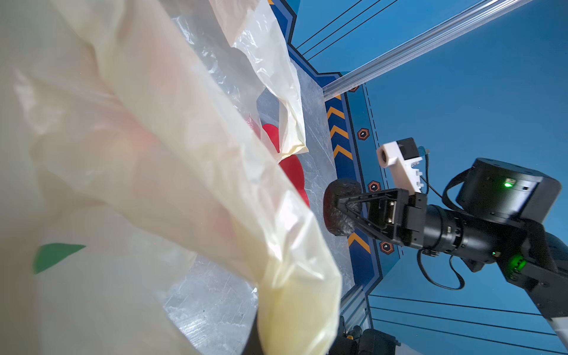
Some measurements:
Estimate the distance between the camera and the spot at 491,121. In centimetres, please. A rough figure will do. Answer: 56
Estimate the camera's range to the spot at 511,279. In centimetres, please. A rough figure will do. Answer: 23
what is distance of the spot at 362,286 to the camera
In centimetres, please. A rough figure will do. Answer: 71
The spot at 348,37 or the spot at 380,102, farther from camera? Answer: spot at 380,102
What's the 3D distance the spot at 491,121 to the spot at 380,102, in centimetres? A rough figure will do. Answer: 31
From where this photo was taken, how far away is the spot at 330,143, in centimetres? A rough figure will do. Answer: 76
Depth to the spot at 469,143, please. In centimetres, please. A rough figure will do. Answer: 58
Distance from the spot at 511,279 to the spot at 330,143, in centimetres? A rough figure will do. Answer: 58
